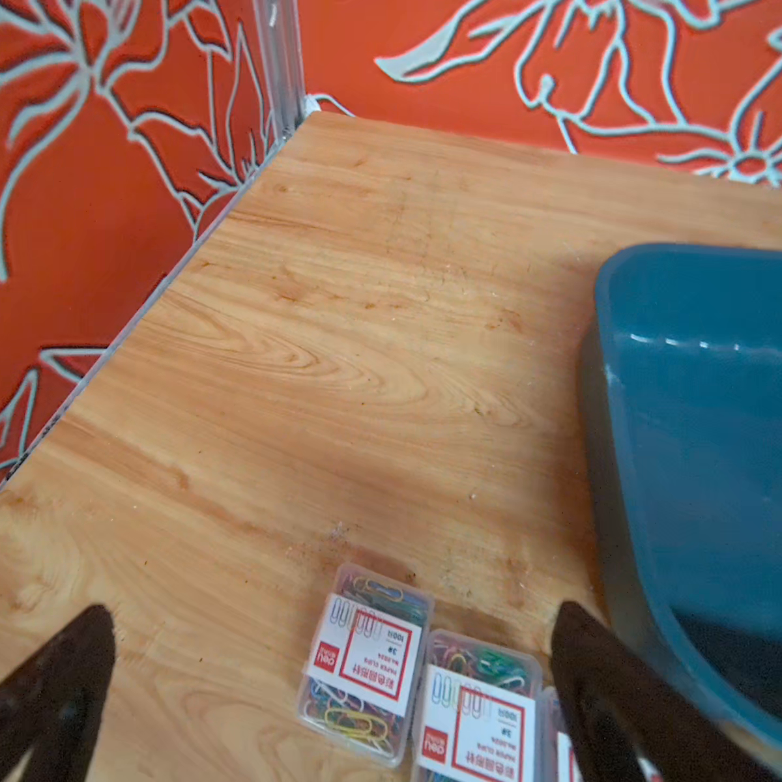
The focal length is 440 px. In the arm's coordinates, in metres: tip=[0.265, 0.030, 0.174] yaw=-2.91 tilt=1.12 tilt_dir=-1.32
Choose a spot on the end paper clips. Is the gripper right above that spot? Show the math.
End paper clips: pixel (364, 661)
Going straight down, the gripper lands at: (344, 681)
Error right in the image ≈ 0.009 m
Error up in the image ≈ 0.007 m
Image right, in the arm's axes = (cos(yaw), sin(yaw)) = (cos(-2.91), sin(-2.91)) = (-0.973, -0.230)
Image up, in the arm's axes = (-sin(yaw), cos(yaw)) = (0.230, -0.973)
Move = error right · image right + error up · image up = 0.009 · (-0.973, -0.230) + 0.007 · (0.230, -0.973) = (-0.007, -0.009) m
New position = tip + move = (0.265, 0.030) + (-0.007, -0.009) = (0.258, 0.021) m
Distance to move = √((-0.007)² + (-0.009)²) = 0.011 m
Lined up (within 0.02 m)? 0.011 < 0.02, so yes
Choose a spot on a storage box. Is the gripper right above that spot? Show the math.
Storage box: pixel (781, 438)
Going straight down, the gripper lands at: (344, 681)
Error right in the image ≈ 0.275 m
Error up in the image ≈ 0.119 m
Image right, in the arm's axes = (cos(yaw), sin(yaw)) = (cos(-2.91), sin(-2.91)) = (-0.973, -0.230)
Image up, in the arm's axes = (-sin(yaw), cos(yaw)) = (0.230, -0.973)
Move = error right · image right + error up · image up = 0.275 · (-0.973, -0.230) + 0.119 · (0.230, -0.973) = (-0.240, -0.179) m
New position = tip + move = (0.265, 0.030) + (-0.240, -0.179) = (0.025, -0.149) m
Distance to move = √((-0.240)² + (-0.179)²) = 0.299 m
Lined up (within 0.02 m)? 0.299 ≥ 0.02, so no
